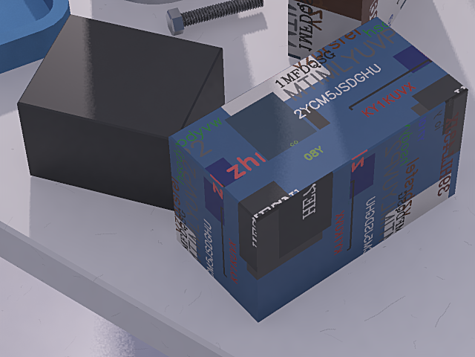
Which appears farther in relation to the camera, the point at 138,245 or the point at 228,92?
the point at 228,92

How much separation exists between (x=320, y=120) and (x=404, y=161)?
0.145ft

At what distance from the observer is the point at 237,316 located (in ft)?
2.286

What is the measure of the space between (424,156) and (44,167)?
0.604 feet

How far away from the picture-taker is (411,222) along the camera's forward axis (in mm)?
729

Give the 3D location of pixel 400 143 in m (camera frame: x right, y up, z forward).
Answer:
(0.071, 0.015, 0.677)

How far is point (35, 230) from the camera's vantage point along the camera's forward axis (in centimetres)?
73.2

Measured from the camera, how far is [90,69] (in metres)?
0.729

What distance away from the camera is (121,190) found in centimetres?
73.9

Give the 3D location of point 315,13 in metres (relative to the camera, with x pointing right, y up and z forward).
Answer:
(0.039, 0.083, 0.773)

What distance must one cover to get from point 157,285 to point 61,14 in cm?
17.2

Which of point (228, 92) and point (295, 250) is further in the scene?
point (228, 92)

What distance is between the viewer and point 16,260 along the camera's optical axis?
75.0 centimetres

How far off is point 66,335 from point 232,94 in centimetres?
109.9

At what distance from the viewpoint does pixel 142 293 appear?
70.7 cm

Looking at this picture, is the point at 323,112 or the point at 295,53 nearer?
the point at 323,112

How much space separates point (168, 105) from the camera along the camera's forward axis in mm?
713
